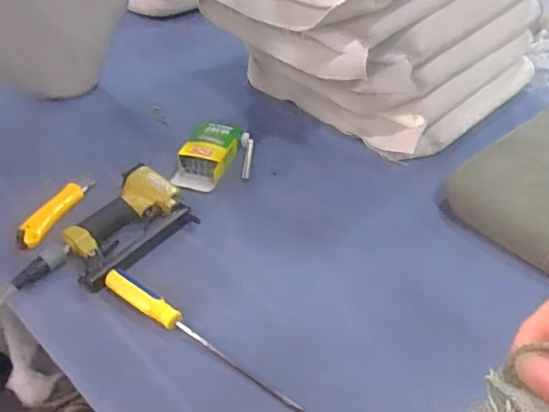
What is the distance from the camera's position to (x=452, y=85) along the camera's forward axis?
896 mm

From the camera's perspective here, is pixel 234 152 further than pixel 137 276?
Yes

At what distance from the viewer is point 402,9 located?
2.430ft

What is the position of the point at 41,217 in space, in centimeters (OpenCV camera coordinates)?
(-34.9, 1.7, 76.4)

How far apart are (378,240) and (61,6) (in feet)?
2.312

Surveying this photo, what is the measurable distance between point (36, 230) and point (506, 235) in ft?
2.233

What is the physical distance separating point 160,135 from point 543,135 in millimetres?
670

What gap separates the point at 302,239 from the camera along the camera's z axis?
2.418 ft

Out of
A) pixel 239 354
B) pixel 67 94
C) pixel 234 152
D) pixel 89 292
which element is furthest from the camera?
pixel 67 94

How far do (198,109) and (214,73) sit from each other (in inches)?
5.38

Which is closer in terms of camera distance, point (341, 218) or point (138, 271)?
point (138, 271)

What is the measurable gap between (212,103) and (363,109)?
1.041 feet

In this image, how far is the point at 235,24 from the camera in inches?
36.84

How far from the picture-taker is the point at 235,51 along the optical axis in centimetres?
118.6

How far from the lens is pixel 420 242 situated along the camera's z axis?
742 millimetres

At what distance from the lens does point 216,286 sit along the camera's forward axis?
67.0cm

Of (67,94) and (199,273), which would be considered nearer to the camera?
(199,273)

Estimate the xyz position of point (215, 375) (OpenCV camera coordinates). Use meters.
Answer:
(-0.067, 0.192, 0.578)

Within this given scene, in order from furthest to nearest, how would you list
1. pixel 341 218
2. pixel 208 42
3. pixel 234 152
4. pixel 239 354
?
pixel 208 42, pixel 234 152, pixel 341 218, pixel 239 354

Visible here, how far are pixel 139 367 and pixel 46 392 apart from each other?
21.99 inches

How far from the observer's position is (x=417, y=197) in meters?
0.812

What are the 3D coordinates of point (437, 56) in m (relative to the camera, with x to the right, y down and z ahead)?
(0.265, -0.244, 0.830)

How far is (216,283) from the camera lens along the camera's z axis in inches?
26.60
